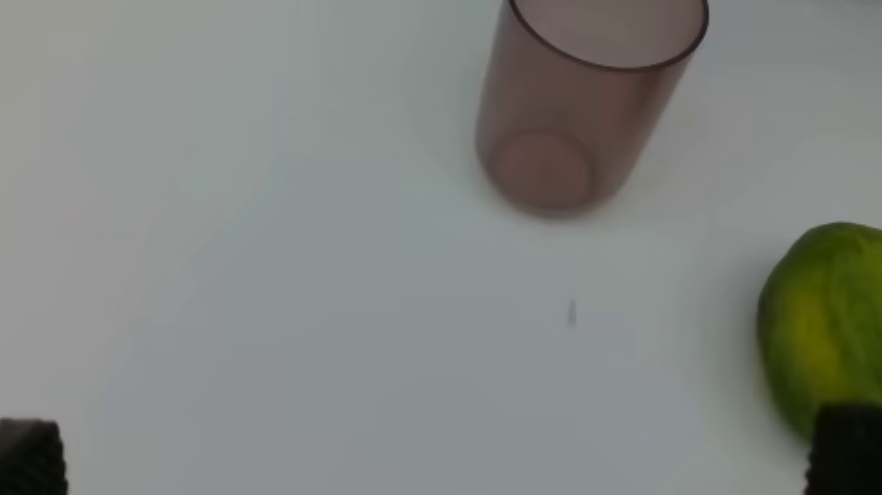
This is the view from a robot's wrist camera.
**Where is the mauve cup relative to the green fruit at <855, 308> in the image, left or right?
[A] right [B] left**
[B] left

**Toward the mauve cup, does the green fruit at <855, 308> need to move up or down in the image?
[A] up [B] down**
[A] up

